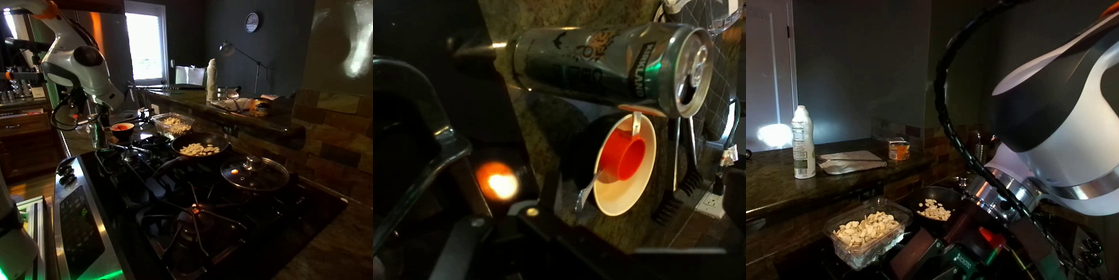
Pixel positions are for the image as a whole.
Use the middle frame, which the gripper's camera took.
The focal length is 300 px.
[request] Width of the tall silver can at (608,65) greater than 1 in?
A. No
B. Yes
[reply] B. Yes
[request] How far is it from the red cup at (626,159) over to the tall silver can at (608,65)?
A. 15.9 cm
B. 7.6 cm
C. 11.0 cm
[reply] A. 15.9 cm
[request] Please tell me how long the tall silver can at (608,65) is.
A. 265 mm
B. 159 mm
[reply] B. 159 mm
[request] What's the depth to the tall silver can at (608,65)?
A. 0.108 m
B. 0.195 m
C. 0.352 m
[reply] B. 0.195 m
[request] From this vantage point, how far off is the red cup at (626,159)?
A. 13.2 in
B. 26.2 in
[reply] A. 13.2 in
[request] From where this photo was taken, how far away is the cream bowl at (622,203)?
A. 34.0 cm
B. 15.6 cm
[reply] A. 34.0 cm
